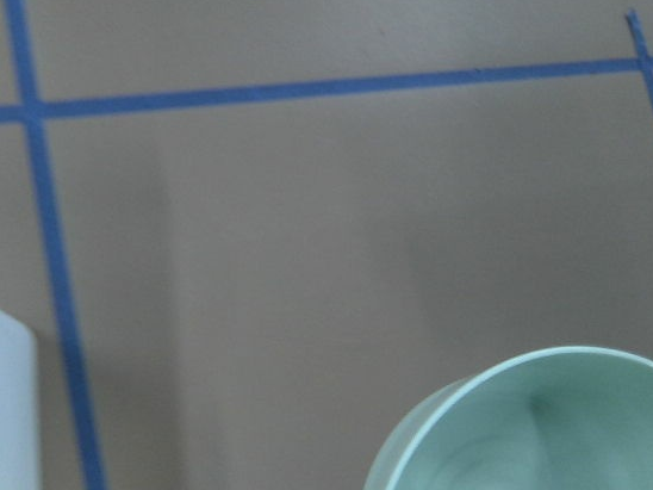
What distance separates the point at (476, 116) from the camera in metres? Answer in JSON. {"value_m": 0.355}
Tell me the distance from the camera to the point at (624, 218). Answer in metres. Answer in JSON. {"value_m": 0.369}
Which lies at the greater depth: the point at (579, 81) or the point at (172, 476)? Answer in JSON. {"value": "point at (579, 81)"}
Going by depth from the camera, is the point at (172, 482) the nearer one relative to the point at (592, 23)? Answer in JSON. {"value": true}
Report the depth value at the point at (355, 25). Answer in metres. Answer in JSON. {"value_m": 0.346}
